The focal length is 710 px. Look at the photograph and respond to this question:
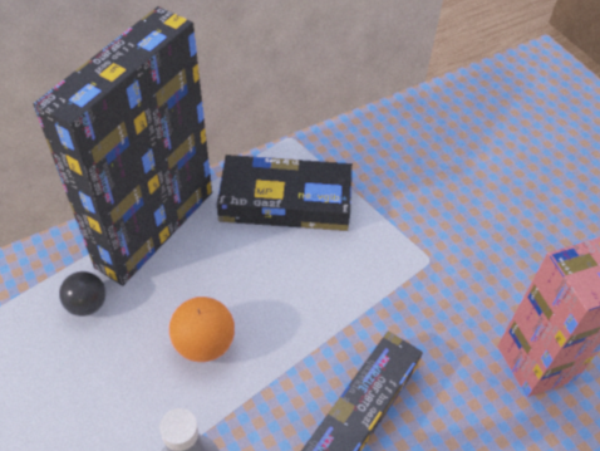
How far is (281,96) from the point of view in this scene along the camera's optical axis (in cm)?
146.3

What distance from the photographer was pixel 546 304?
750mm

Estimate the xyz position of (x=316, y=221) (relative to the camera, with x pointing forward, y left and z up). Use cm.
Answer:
(97.4, -2.3, 0.5)

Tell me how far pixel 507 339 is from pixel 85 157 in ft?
1.731

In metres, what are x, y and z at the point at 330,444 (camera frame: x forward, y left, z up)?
(0.762, -0.033, -0.236)

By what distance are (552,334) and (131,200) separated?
0.500m

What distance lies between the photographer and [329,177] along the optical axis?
0.993 m

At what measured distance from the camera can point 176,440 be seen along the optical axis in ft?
1.853

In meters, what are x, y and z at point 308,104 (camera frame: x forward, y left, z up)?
(1.525, -0.017, 0.256)

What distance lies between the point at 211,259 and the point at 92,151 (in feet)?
0.867

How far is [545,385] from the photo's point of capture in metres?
0.830

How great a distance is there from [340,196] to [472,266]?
0.201m

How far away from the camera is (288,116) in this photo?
1.518 meters

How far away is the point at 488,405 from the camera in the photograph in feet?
2.746

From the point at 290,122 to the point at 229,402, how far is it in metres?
0.830

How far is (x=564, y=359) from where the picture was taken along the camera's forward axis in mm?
779

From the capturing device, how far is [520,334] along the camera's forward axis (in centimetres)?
82.1
